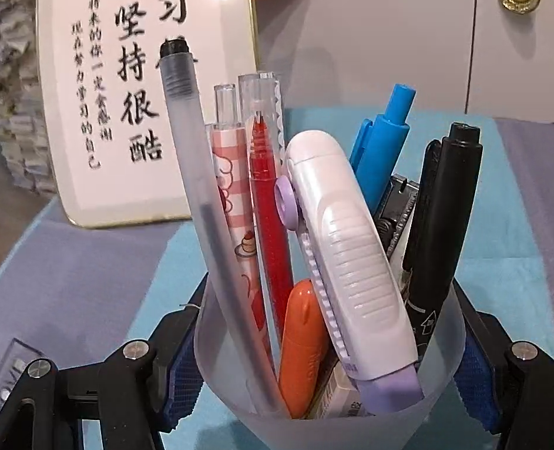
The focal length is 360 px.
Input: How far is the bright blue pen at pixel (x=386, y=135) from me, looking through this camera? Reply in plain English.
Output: By my estimate, the bright blue pen at pixel (x=386, y=135) is 9.3 cm from the camera.
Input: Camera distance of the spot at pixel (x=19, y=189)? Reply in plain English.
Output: The estimated depth of the spot at pixel (x=19, y=189) from the camera is 135.7 cm.
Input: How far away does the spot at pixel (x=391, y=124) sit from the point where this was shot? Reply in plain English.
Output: The camera is separated from the spot at pixel (x=391, y=124) by 9.2 cm.
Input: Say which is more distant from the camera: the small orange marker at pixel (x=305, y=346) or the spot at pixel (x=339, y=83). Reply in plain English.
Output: From the camera's viewpoint, the farther of the small orange marker at pixel (x=305, y=346) and the spot at pixel (x=339, y=83) is the spot at pixel (x=339, y=83).
